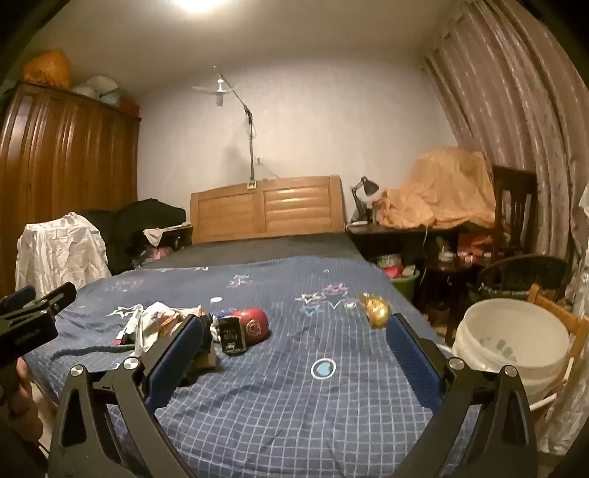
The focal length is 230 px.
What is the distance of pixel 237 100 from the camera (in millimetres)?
1952

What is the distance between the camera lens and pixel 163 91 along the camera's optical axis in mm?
1978

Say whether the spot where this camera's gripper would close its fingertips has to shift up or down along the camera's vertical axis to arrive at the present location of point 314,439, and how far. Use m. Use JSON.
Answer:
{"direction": "down", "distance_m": 0.161}

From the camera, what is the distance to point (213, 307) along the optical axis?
0.60 meters

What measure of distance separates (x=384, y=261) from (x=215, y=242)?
1497mm

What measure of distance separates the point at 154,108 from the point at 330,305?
3060 mm

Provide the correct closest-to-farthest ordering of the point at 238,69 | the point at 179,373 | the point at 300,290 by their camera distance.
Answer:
the point at 179,373 → the point at 300,290 → the point at 238,69

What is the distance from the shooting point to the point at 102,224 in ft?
4.79

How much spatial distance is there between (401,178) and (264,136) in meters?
1.39

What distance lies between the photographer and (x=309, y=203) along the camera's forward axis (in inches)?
78.96

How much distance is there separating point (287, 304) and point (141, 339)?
1.208 ft

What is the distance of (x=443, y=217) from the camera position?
1.26m

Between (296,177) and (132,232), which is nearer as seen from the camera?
(132,232)

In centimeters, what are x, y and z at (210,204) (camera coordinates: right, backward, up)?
(-83.8, -212.0, 45.6)

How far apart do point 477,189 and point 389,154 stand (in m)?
1.01

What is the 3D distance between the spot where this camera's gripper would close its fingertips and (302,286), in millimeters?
591

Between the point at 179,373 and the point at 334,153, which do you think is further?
the point at 334,153

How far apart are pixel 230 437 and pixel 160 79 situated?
3239 millimetres

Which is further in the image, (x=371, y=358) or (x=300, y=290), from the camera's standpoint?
(x=300, y=290)

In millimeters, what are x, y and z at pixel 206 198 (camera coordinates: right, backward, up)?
(-885, -2125, 524)

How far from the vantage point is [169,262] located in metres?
1.40

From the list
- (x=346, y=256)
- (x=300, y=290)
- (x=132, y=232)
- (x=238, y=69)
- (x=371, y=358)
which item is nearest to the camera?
(x=371, y=358)

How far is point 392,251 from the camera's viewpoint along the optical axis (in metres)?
1.44

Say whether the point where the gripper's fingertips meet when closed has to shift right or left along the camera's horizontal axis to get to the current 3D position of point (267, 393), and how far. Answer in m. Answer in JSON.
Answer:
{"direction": "left", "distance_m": 0.037}

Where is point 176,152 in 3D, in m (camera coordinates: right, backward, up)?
(-1.306, -2.103, 1.093)

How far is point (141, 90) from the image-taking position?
6.093ft

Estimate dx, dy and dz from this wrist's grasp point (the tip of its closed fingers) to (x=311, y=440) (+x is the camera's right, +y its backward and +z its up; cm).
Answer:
(1.7, -4.6, -16.2)
